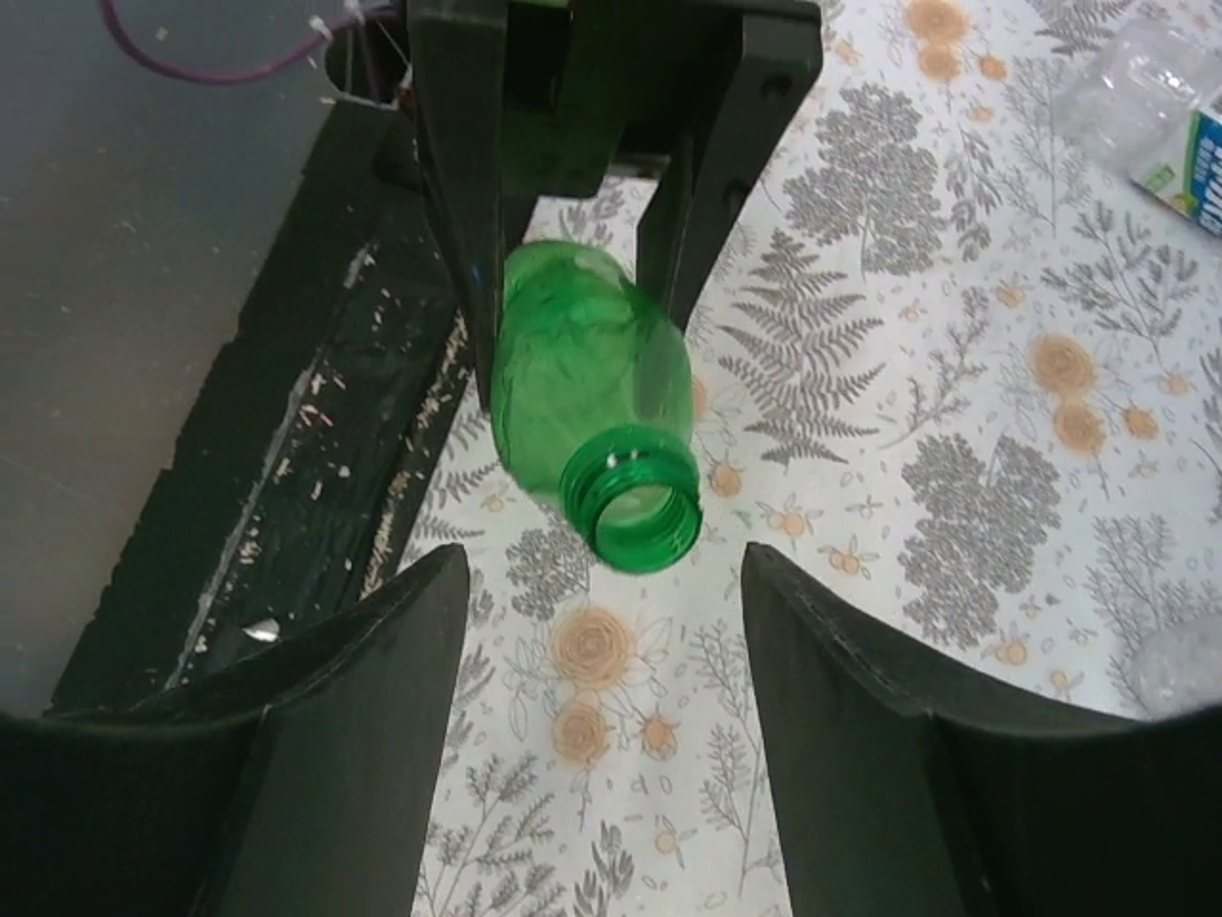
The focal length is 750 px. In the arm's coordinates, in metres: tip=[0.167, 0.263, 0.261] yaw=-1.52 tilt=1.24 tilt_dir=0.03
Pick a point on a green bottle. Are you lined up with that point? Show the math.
Green bottle: pixel (592, 373)
Where the gripper would land if it went straight down: (602, 576)
Offset right in the image ≈ -0.002 m
Offset up in the image ≈ 0.052 m
Image right, in the arm's axes = (cos(yaw), sin(yaw)) = (cos(-1.52), sin(-1.52)) = (0.051, -0.999)
Image up, in the arm's axes = (-sin(yaw), cos(yaw)) = (0.999, 0.051)
Move = offset right * image right + offset up * image up = -0.002 * (0.051, -0.999) + 0.052 * (0.999, 0.051) = (0.052, 0.005) m
Target = tip + move = (0.167, 0.263) + (0.052, 0.005) = (0.219, 0.268) m
Distance to move = sqrt(0.052^2 + 0.005^2) = 0.052 m
Lined up (within 0.02 m)? 0.052 >= 0.02, so no
